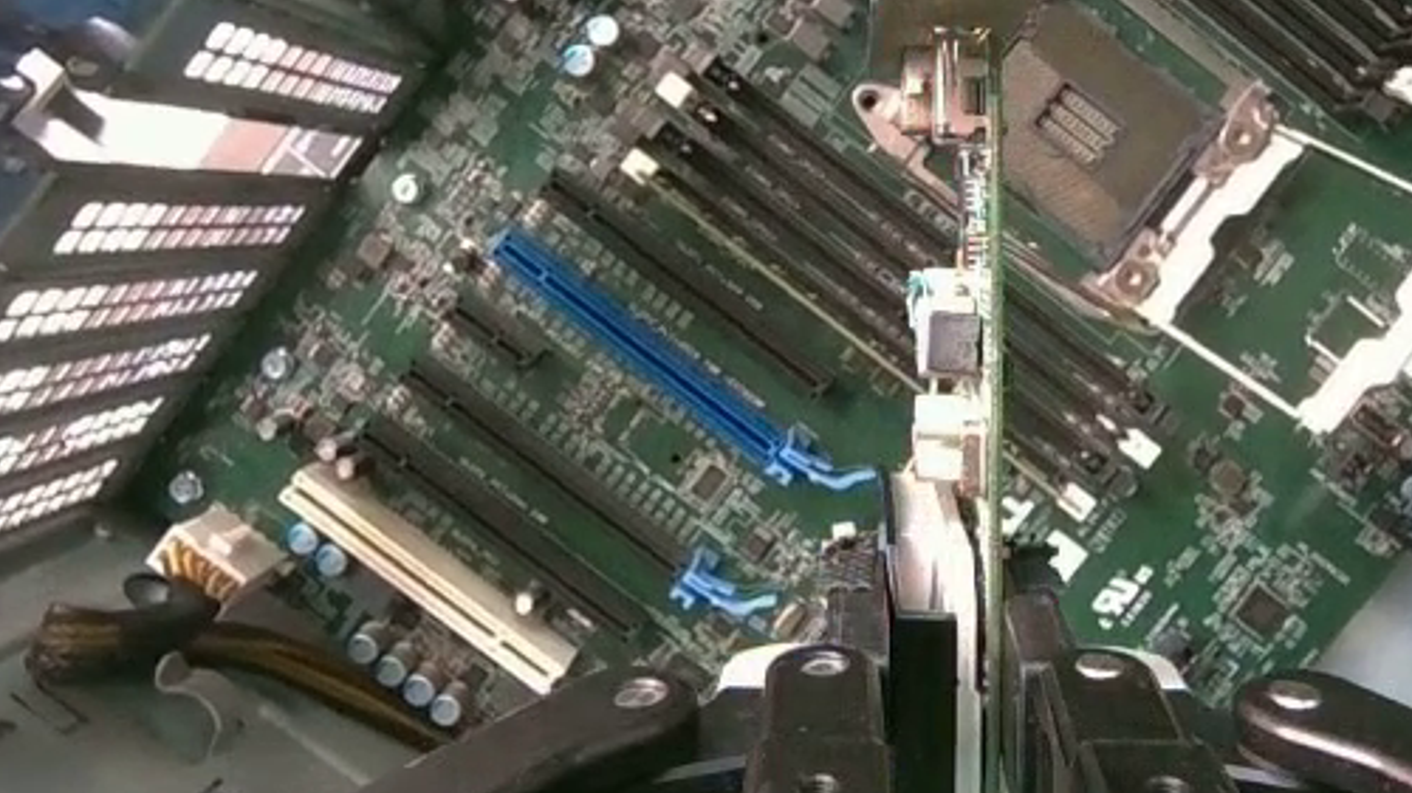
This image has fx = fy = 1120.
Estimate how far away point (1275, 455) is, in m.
0.300
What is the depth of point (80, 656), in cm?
22.8
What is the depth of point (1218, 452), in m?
0.300
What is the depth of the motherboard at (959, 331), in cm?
30.2
